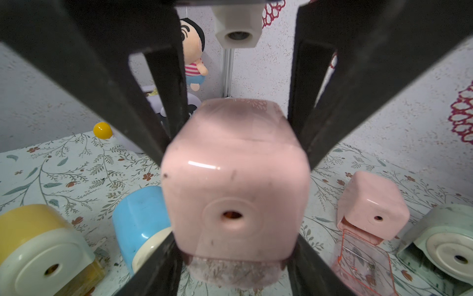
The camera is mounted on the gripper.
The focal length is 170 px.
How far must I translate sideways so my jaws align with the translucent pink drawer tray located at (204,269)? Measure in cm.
1.4 centimeters to the left.

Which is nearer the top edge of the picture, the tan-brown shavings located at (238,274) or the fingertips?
The fingertips.

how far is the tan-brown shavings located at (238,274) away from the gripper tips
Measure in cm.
1.9 centimeters.

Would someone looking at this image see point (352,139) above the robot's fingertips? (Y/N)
Y.

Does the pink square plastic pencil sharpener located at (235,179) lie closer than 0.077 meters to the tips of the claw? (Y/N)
Y.

